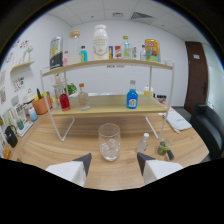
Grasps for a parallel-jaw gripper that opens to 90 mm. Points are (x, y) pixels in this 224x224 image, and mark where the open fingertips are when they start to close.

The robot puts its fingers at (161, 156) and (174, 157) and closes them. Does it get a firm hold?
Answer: Yes

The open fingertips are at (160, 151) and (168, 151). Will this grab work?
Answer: No

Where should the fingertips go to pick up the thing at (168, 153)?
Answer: [[155, 150], [172, 149]]

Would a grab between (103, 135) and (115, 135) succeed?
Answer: No

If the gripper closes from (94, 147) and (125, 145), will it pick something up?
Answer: No

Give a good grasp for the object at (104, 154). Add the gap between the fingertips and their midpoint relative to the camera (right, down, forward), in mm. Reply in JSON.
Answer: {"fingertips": [[95, 138], [123, 136]], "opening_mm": 84, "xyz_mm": [-8, 76, 258]}

